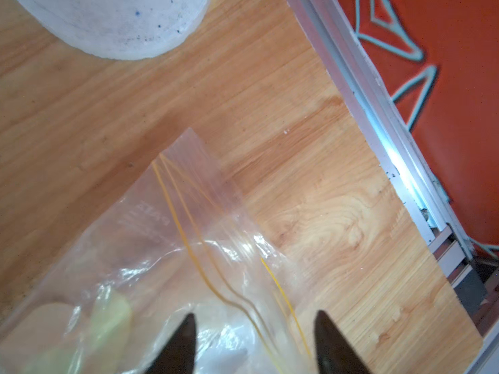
(1) Is 3.2 centimetres more than the distance from the fingertips to the ziploc bag at (175, 254)? (yes/no)
Solution: No.
